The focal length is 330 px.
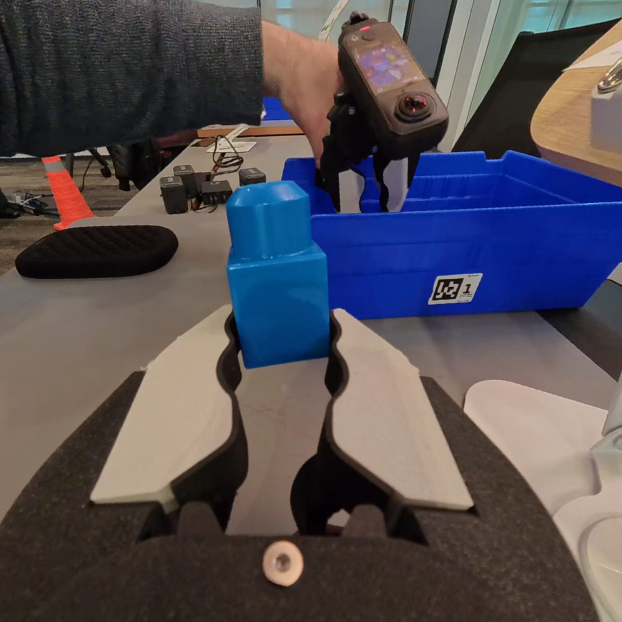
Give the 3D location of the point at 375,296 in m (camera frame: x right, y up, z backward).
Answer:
(0.055, 0.011, -0.296)

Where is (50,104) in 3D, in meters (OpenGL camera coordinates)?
(-0.217, 0.170, -0.267)

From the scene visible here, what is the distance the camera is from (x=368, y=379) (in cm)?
9.0

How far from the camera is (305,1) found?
4.03m

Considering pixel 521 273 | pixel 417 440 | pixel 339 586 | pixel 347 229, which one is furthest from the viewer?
pixel 521 273

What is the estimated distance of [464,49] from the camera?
14.644ft

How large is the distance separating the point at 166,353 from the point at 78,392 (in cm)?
19.0

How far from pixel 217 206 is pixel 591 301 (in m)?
0.67

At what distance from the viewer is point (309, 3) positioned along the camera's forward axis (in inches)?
159.17

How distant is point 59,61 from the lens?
25.6 cm

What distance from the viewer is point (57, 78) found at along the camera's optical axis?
0.26 meters

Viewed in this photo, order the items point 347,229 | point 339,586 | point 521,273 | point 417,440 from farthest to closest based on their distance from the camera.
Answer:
point 521,273 → point 347,229 → point 417,440 → point 339,586

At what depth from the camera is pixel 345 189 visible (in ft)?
1.13

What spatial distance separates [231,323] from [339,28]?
5141 mm

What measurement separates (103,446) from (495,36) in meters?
5.70

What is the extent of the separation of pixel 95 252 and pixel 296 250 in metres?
0.38

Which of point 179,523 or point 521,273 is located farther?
point 521,273

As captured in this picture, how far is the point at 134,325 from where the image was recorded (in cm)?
29.4

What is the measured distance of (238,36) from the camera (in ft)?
0.99

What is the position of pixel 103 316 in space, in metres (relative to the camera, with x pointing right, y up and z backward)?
(-0.207, -0.006, -0.305)

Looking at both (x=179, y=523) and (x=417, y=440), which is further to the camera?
(x=417, y=440)

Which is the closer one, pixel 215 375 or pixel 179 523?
pixel 179 523

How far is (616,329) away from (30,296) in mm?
575
